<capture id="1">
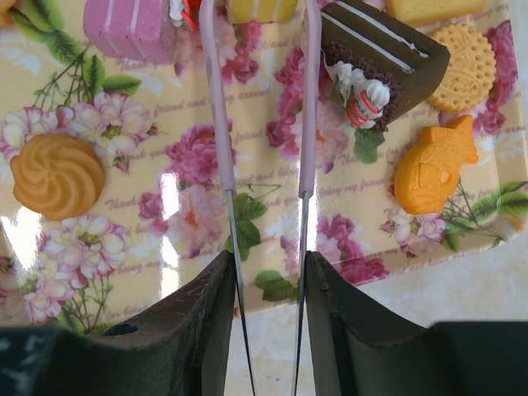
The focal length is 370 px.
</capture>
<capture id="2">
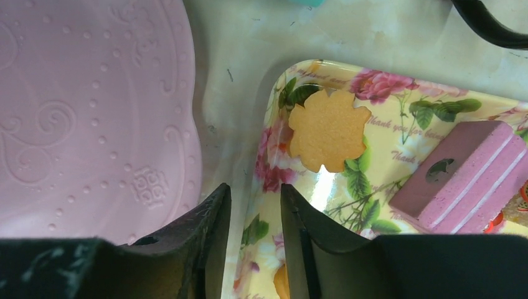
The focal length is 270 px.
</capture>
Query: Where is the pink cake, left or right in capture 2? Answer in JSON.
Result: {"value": "right"}
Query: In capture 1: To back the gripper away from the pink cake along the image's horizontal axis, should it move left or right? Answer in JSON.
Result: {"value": "right"}
